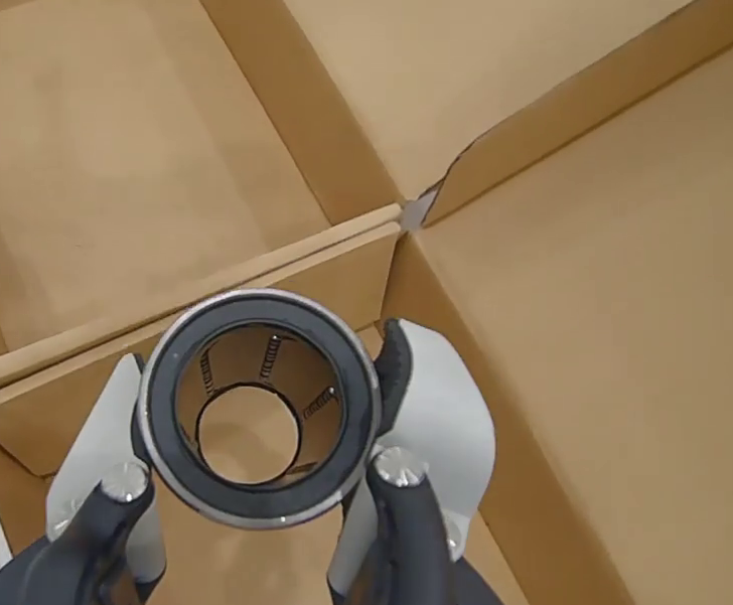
As far as I can tell, point [469, 14] is 267 mm from the camera.
The distance between the camera and point [350, 123] comes out to 250 mm.
The direct distance between point [195, 548] and point [137, 280] works out to 148 mm.
